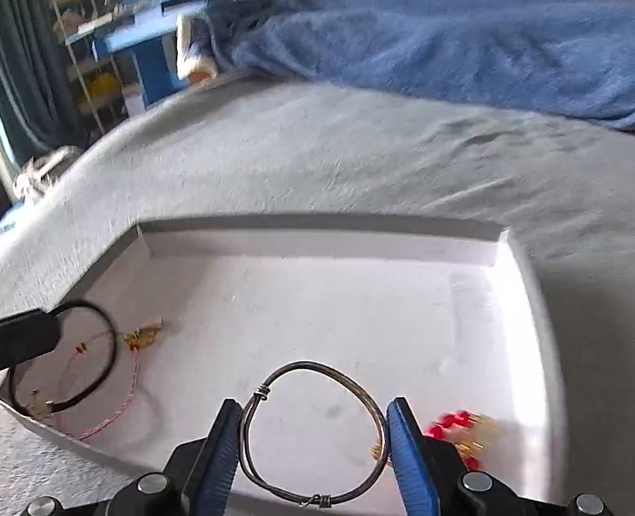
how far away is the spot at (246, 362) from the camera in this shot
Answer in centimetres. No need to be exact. ~21 centimetres
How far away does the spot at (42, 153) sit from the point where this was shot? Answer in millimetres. ~1506 millimetres
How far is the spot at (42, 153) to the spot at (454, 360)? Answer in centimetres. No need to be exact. ~202 centimetres
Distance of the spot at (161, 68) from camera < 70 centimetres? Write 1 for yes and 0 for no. 0
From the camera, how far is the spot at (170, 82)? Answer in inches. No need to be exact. ~69 inches
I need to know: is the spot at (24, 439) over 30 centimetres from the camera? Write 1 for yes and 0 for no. 0
